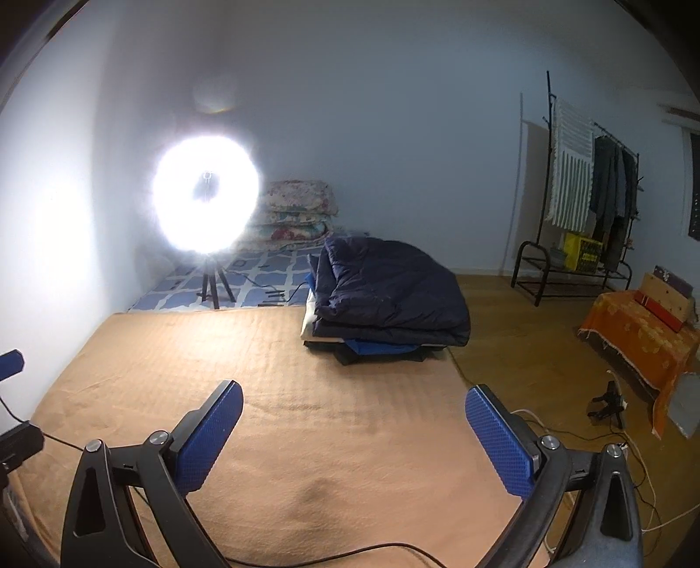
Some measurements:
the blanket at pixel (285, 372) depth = 50 cm
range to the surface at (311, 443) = 38 cm
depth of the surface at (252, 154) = 146 cm
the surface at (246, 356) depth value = 53 cm
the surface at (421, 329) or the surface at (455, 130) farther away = The surface at (455, 130)
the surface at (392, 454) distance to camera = 36 cm
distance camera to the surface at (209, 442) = 8 cm
